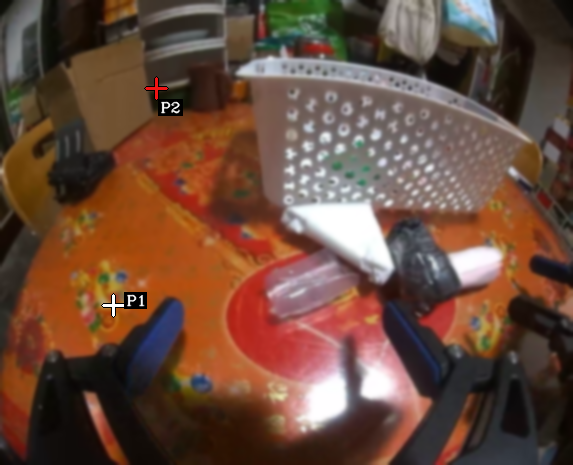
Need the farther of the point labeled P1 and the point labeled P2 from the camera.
the point labeled P2
